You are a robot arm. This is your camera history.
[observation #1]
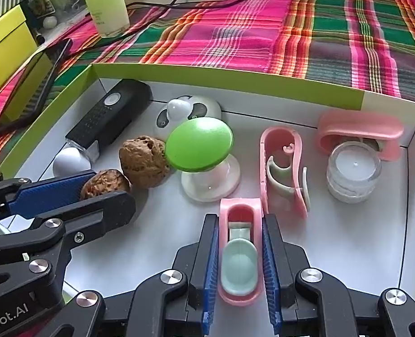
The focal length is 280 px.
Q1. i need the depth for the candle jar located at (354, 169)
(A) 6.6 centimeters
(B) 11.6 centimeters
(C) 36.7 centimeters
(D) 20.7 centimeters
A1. (B)

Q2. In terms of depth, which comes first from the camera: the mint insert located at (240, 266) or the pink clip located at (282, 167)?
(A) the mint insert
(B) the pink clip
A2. (A)

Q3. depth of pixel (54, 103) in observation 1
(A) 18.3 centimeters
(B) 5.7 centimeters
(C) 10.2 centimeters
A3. (A)

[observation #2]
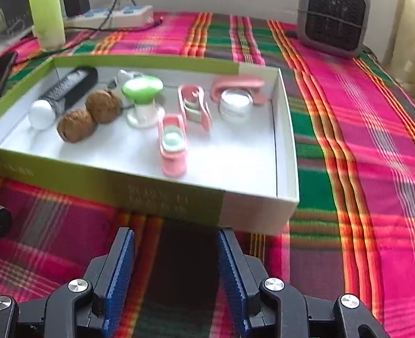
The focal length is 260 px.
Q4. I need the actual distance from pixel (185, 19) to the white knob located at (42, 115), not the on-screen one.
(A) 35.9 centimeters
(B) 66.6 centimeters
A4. (A)

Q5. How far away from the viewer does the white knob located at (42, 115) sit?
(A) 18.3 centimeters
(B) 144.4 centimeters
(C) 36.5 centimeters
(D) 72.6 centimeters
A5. (A)

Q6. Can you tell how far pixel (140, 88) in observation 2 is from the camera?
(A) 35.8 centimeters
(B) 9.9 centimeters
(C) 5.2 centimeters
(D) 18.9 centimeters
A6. (D)

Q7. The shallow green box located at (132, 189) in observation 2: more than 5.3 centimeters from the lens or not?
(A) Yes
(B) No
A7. (A)

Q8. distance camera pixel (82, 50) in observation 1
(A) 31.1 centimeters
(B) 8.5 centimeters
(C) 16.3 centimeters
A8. (A)

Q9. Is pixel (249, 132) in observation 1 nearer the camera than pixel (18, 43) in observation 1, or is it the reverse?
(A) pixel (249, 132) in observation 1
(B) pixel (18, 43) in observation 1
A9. (A)

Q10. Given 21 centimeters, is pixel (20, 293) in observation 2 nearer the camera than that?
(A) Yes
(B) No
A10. (A)

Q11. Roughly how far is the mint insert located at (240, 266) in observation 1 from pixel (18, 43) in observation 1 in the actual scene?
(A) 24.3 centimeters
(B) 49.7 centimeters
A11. (B)

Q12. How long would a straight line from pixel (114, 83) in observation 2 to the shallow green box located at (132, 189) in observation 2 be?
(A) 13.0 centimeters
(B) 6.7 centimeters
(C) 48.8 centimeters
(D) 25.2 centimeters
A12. (A)

